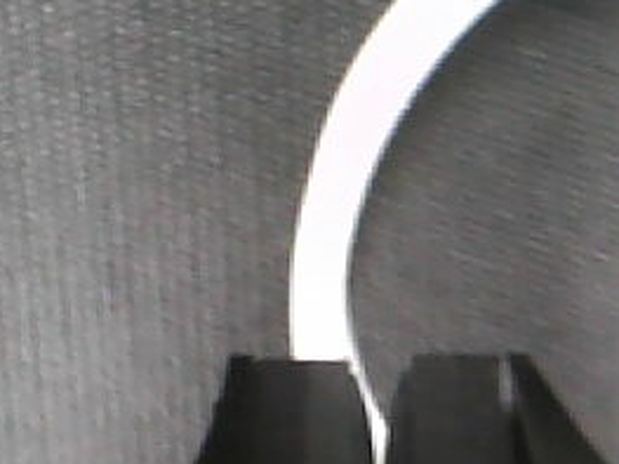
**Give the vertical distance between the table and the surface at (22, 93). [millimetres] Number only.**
0

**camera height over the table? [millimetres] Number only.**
155

